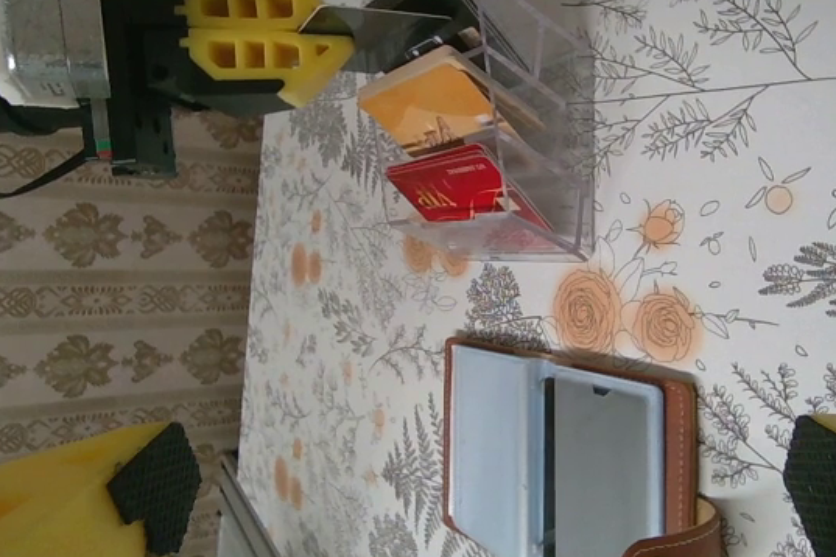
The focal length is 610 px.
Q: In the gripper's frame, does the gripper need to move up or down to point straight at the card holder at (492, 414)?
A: down
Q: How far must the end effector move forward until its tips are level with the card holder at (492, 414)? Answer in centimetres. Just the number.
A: 15.8
